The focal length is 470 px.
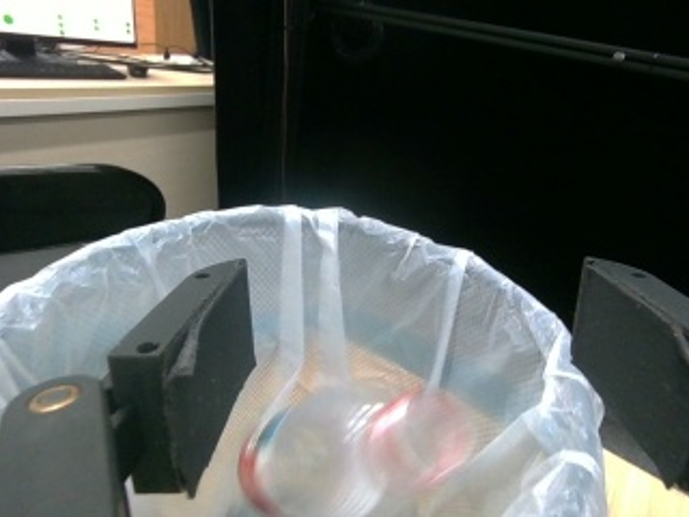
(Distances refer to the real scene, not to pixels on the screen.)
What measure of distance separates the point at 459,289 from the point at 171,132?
154.5 cm

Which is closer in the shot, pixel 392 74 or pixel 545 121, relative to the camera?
pixel 545 121

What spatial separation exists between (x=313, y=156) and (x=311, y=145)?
0.036 m

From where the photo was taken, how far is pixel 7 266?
1.043 m

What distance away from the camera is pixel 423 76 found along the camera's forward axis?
4.199 feet

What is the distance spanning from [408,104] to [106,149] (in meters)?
0.923

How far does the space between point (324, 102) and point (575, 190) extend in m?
0.821

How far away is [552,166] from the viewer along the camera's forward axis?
112.4cm

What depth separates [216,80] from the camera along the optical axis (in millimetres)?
1375

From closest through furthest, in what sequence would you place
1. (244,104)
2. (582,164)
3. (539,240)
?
1. (582,164)
2. (539,240)
3. (244,104)

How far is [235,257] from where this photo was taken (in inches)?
11.25

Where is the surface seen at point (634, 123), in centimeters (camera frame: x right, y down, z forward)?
(63.6, -29.6, 98.8)

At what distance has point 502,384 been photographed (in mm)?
244

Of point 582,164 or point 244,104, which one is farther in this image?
point 244,104

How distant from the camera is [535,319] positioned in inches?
8.74

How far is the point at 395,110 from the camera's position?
1363mm

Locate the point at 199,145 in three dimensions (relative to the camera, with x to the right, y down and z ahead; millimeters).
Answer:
(-522, -408, 1702)

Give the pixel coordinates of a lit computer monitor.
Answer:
(20, 18)
